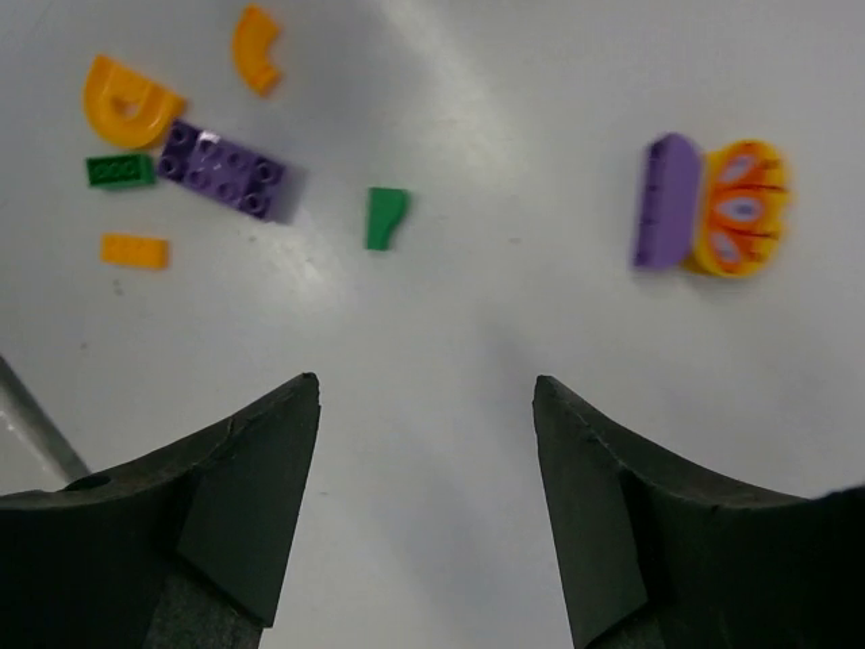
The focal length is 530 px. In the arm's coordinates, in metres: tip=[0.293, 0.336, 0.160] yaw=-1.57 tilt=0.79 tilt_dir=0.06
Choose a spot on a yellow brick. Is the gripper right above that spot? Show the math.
Yellow brick: at (122, 249)
Where the gripper would land: (451, 333)
Offset right in the image ≈ -0.179 m
Offset up in the image ≈ 0.046 m
Image right, in the arm's axes = (cos(yaw), sin(yaw)) = (cos(-1.57), sin(-1.57)) = (0.001, -1.000)
Image up, in the arm's axes = (-sin(yaw), cos(yaw)) = (1.000, 0.001)
Move = offset right × image right + offset up × image up = -0.179 × (0.001, -1.000) + 0.046 × (1.000, 0.001) = (0.046, 0.179) m
New position = tip + move = (0.293, 0.336) + (0.046, 0.179) = (0.339, 0.515) m
Distance to move = √(0.046² + 0.179²) = 0.185 m
Lined up (within 0.02 m)? 0.185 ≥ 0.02, so no
